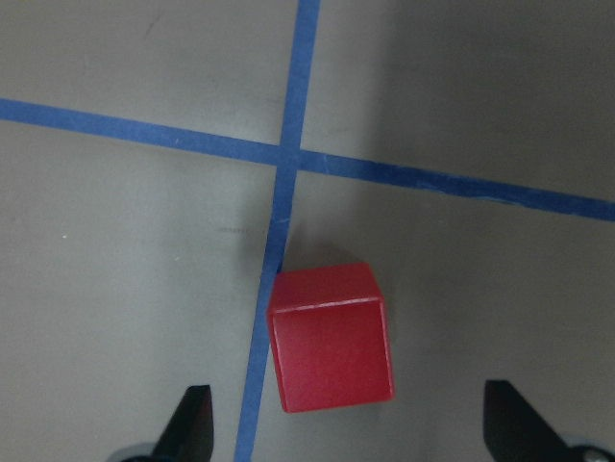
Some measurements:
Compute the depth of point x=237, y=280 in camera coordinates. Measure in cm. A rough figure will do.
~22 cm

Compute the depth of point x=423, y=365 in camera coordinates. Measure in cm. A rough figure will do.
~23 cm

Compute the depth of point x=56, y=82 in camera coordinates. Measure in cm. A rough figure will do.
~20 cm

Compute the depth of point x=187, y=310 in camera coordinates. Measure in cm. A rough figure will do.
~23 cm

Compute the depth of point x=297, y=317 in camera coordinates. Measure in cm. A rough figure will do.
~17 cm

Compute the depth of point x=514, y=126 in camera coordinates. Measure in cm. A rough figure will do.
~20 cm

